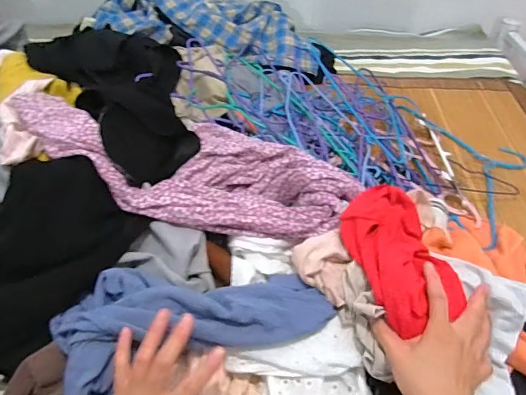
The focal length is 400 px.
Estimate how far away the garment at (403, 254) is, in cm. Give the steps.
Opposite edges: (374, 186), (451, 320)
Physical size ≈ 19.0 cm
Apparent size = sqrt((451 - 374)^2 + (320 - 186)^2) = 155 px
Depth = focal length * physical size / apparent size = 400 * 19.0 / 155 = 49.0 cm
